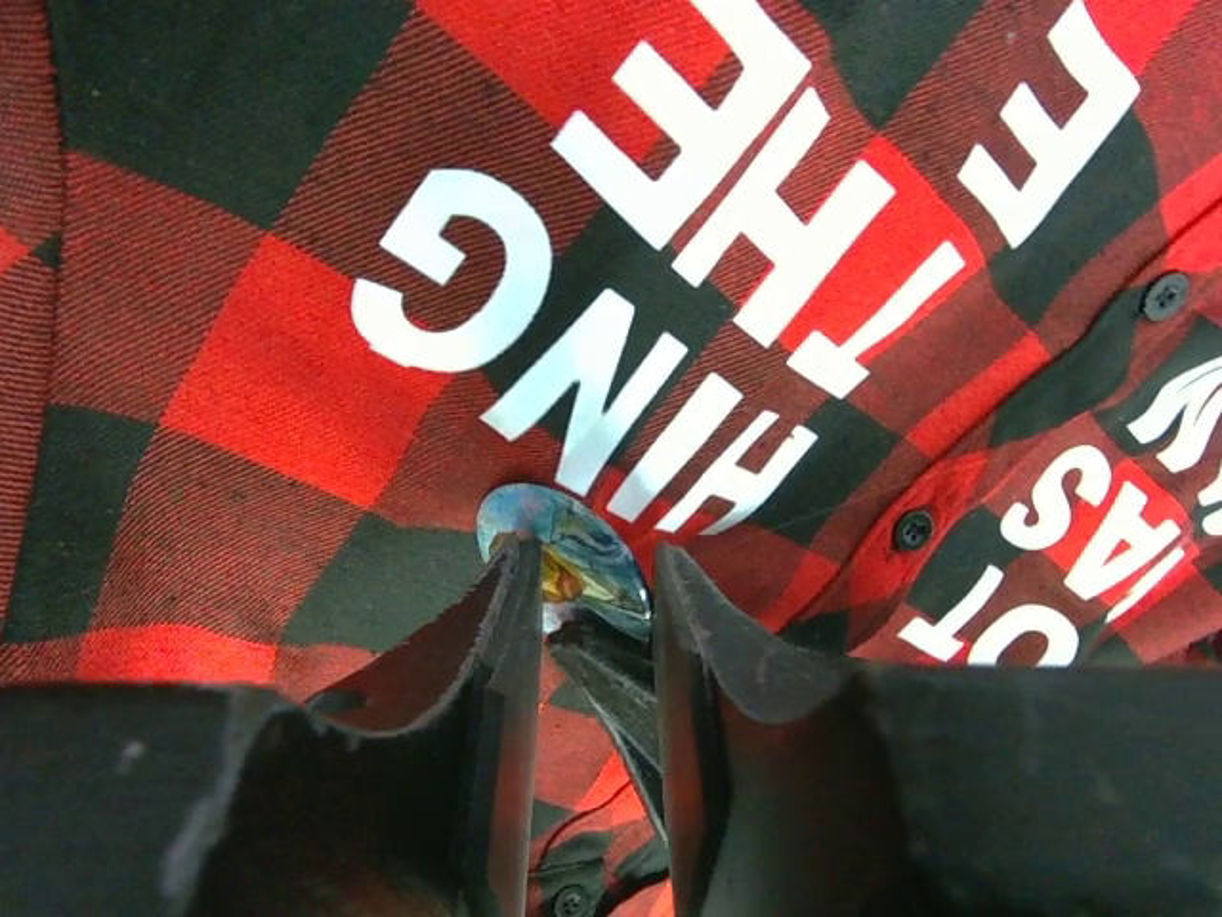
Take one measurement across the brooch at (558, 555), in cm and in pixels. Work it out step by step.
True size ~ 3.9 cm
Edges: (499, 487), (625, 633)
Apparent size = sqrt((625 - 499)**2 + (633 - 487)**2) = 193 px
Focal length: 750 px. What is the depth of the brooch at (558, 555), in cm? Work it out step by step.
Depth = focal length * true size / apparent size = 750 * 3.9 / 193 = 15.2 cm
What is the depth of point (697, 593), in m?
0.110
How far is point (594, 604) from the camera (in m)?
0.153
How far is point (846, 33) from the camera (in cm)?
12.5
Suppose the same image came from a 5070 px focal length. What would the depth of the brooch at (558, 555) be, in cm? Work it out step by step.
Depth = focal length * true size / apparent size = 5070 * 3.9 / 193 = 102.5 cm
